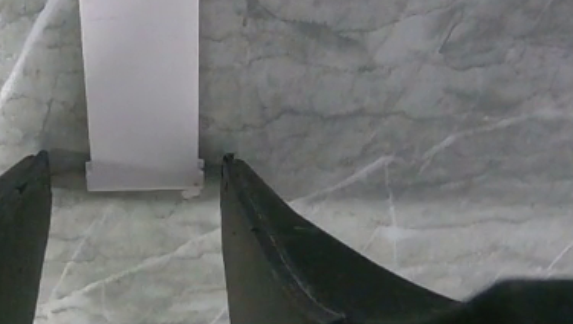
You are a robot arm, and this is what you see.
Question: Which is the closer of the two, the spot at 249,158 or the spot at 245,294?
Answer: The spot at 245,294.

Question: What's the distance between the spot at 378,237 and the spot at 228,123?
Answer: Around 5.0 centimeters.

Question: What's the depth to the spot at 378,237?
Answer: Around 17.2 centimeters.

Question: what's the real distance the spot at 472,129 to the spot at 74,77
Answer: Around 9.0 centimeters.

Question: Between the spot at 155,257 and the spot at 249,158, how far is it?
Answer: Around 3.6 centimeters.

